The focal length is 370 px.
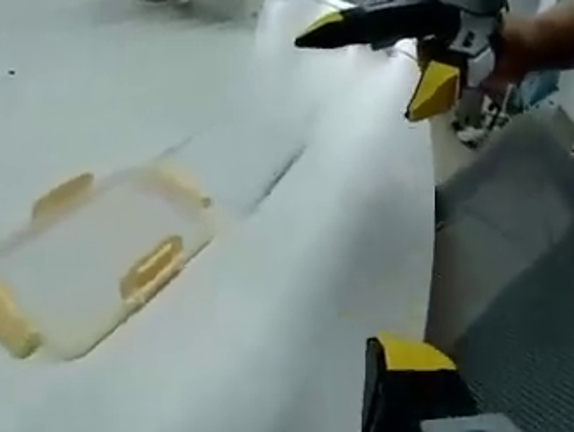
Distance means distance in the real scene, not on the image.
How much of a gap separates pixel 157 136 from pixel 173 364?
0.832 feet

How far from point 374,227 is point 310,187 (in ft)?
0.268

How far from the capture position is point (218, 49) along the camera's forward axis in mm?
633

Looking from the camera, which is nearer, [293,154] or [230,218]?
[230,218]

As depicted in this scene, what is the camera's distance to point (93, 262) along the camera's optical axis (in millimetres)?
241

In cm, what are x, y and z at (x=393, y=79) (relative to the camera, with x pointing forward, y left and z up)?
(81.2, -27.0, 30.6)

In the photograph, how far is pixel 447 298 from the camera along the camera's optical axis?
0.378m

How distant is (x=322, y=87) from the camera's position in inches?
24.53

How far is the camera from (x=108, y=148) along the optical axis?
33.6 cm

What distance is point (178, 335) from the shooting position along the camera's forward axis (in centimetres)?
22.9

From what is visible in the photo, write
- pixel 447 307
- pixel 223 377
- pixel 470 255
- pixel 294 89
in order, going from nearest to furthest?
pixel 223 377 → pixel 447 307 → pixel 470 255 → pixel 294 89

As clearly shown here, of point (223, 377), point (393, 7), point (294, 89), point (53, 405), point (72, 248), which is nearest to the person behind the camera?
point (53, 405)

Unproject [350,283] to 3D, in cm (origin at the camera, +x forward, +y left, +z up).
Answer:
(31.5, -5.7, -5.8)

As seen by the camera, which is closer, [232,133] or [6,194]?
[6,194]

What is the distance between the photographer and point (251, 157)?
1.310 ft

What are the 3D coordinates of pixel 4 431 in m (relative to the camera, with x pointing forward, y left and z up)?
(0.137, 0.143, -0.132)

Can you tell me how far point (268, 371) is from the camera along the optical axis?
23.3 cm

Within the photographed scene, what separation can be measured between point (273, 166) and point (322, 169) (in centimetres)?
6.1

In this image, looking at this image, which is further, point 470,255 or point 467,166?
point 467,166

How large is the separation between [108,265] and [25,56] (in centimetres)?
43.5

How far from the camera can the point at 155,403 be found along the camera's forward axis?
0.626 ft

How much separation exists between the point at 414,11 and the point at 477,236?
0.267 metres

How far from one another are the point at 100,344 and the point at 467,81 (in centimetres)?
30.4
